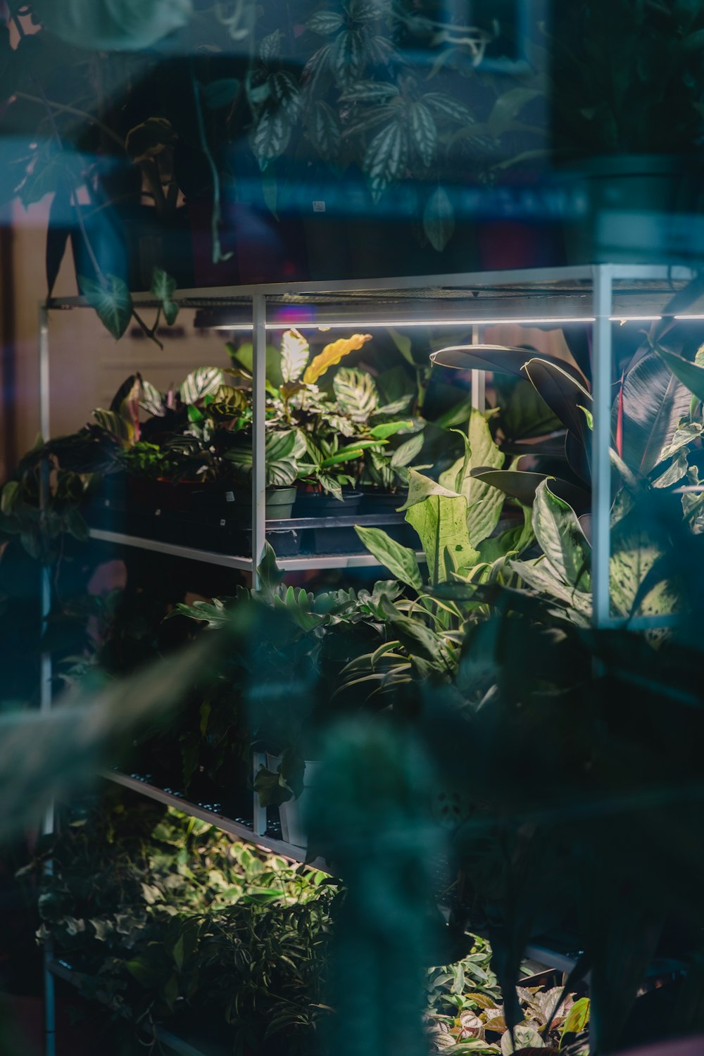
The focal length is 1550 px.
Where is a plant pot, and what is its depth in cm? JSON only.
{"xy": [633, 210], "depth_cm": 194.0}
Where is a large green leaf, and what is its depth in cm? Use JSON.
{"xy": [495, 359], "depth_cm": 225.5}
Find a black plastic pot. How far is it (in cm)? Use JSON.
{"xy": [327, 504], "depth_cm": 255.2}
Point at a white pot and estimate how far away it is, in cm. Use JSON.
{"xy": [293, 805], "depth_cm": 229.6}
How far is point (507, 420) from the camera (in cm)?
288.1
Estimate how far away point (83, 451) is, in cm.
286.3
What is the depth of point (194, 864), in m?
2.89
